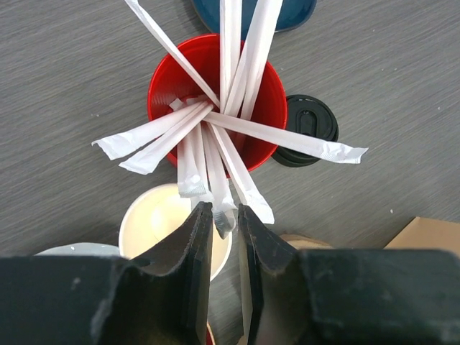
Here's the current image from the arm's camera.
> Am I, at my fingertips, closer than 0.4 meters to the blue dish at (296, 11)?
Yes
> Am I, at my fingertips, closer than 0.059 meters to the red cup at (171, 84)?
No
